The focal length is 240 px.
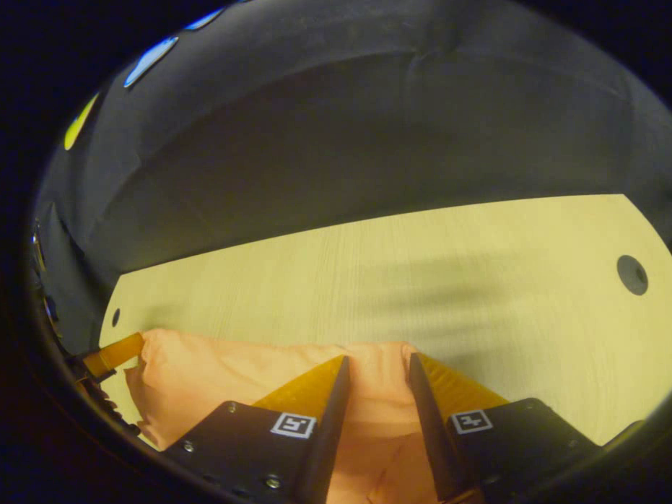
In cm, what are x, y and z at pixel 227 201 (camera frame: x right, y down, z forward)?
(-17.1, -8.7, 32.6)

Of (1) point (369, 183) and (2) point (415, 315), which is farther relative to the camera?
(1) point (369, 183)

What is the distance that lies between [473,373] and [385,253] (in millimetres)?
188

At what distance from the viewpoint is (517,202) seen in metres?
0.268

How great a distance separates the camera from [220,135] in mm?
241

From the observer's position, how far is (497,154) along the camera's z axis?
0.726 feet

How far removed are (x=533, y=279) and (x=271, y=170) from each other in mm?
353

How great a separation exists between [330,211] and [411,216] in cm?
11.7

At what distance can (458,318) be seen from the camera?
0.629ft

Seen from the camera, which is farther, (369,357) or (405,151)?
(405,151)

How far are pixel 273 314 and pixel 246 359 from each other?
74mm

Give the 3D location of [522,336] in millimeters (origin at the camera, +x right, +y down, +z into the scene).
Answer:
(168, 90, 149)

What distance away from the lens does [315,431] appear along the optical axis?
0.064 meters

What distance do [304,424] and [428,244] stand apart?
0.848 feet

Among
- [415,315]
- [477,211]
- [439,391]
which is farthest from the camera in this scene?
[477,211]

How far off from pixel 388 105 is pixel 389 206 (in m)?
0.159

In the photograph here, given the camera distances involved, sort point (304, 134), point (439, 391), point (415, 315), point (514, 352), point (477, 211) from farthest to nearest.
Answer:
point (477, 211), point (304, 134), point (415, 315), point (514, 352), point (439, 391)

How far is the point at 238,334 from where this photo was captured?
0.260m

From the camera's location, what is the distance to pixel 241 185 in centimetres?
30.2

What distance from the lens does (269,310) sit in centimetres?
27.5

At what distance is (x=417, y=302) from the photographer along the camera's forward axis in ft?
0.725

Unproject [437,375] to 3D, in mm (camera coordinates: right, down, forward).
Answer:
(57, 84, 110)

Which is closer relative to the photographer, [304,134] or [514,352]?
[514,352]
